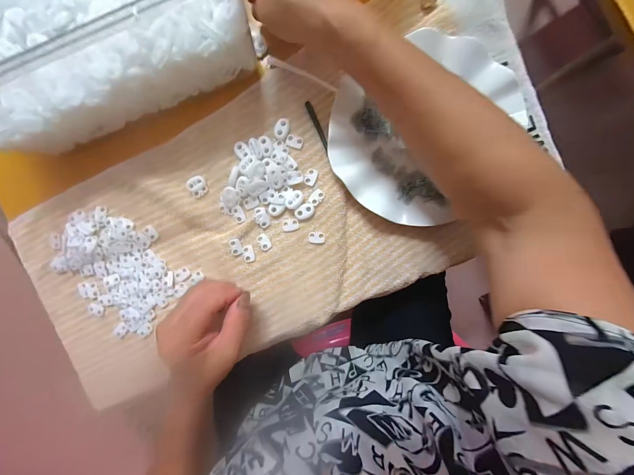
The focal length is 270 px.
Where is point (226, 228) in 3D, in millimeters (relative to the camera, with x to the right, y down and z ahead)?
(-103, -10, 304)

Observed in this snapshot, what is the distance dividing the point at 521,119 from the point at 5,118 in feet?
1.566

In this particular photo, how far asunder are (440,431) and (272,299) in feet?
0.638

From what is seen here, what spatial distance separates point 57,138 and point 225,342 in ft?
0.830

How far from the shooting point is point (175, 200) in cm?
30.3

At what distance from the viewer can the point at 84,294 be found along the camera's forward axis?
316 millimetres

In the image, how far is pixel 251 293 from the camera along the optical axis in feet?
1.003

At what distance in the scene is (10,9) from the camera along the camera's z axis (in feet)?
0.764

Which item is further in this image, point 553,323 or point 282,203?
point 282,203

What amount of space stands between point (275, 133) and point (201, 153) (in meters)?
0.088

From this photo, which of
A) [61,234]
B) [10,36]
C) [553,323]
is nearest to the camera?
[553,323]

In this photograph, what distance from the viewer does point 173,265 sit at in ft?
1.019

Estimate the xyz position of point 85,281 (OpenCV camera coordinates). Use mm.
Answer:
(-272, 52, 315)

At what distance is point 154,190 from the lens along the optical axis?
30.0 cm

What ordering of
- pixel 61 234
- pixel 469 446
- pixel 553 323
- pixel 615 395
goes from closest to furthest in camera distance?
1. pixel 615 395
2. pixel 553 323
3. pixel 469 446
4. pixel 61 234

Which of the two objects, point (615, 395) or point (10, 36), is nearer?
point (615, 395)

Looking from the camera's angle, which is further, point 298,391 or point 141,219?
point 298,391

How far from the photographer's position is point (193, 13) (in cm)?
21.3

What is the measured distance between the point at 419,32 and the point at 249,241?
10.78 inches

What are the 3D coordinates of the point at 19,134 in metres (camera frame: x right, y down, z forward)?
(-0.269, -0.093, 0.242)

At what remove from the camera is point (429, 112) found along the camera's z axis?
0.617ft

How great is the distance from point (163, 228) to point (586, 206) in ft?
1.243

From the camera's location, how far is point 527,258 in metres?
0.199
